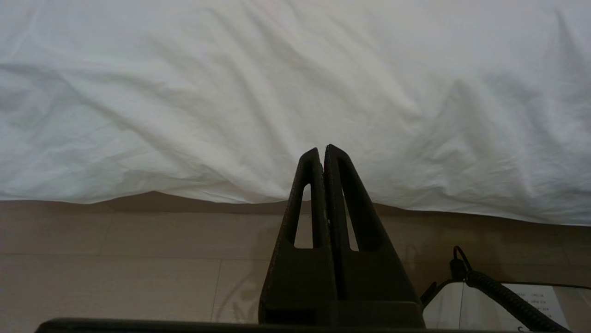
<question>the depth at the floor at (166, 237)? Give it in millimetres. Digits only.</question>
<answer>819</answer>
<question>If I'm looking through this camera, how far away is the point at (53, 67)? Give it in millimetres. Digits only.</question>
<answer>347</answer>
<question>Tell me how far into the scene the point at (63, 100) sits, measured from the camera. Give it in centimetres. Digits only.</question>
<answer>36.1</answer>
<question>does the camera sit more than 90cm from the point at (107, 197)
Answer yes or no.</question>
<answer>no</answer>
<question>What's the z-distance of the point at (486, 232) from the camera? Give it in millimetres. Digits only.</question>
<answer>801</answer>
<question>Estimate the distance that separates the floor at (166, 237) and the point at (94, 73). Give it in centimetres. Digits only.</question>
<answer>57.2</answer>
